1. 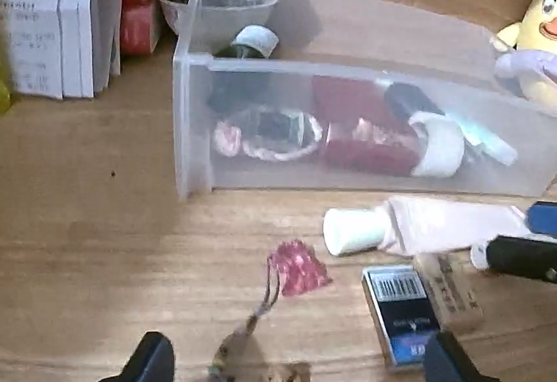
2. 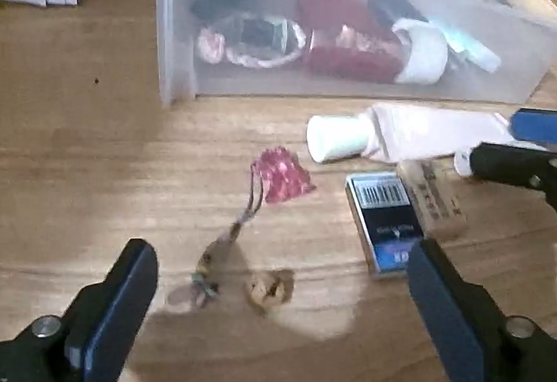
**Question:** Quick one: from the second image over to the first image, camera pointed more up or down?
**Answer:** Up

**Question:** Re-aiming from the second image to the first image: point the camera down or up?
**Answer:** Up

